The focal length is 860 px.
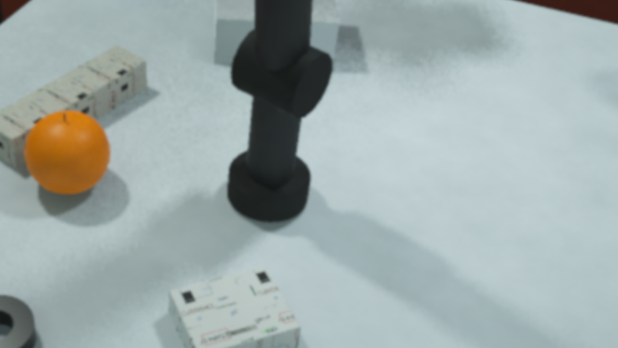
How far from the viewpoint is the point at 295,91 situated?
718 millimetres

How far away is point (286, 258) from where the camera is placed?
0.792m

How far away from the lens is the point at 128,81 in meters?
0.930

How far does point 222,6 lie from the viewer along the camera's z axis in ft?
3.278

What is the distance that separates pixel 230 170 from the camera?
32.47 inches

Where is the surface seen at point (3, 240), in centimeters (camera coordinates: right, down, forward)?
(-28.0, 6.2, 76.3)

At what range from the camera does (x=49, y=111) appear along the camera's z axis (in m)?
0.853

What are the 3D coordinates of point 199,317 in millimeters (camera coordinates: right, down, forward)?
(-88, 116, 691)

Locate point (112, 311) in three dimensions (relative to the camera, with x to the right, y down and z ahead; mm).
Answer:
(-166, 117, 719)

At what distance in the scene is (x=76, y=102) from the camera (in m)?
0.872

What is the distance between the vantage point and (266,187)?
809 millimetres

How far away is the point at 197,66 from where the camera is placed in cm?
100.9
